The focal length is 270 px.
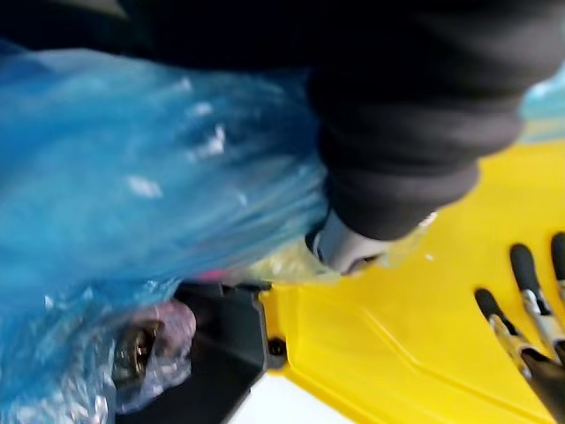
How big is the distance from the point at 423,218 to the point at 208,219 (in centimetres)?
7.2

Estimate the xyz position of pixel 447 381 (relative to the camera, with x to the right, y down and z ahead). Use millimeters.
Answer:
(139, 143, 238)

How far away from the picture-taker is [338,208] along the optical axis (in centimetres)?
8.8

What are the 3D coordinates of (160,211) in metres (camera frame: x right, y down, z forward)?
(-0.039, -0.003, 0.081)

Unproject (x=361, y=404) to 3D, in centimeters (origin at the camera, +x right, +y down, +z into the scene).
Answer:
(7.6, 19.8, 28.8)

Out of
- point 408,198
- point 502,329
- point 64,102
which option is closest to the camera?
point 64,102

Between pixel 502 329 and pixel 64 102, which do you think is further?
pixel 502 329

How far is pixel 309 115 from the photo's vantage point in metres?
0.094

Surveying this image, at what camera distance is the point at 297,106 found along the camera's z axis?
0.089 metres

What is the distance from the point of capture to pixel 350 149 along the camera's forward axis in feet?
0.242

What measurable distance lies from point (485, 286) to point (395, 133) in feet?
0.610

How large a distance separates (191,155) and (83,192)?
3.0 cm

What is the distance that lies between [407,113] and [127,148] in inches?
3.03

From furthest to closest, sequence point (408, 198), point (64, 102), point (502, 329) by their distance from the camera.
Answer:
1. point (502, 329)
2. point (408, 198)
3. point (64, 102)

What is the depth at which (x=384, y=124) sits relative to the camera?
0.241 feet

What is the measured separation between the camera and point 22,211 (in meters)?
0.061

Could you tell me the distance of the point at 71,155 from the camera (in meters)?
0.067

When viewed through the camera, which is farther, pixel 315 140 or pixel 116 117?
pixel 315 140

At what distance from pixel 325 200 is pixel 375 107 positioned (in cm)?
4.4

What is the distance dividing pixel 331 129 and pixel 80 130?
6.6cm

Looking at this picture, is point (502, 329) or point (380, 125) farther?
point (502, 329)

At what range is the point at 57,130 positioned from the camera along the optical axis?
0.064 m

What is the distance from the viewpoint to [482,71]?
0.062 meters
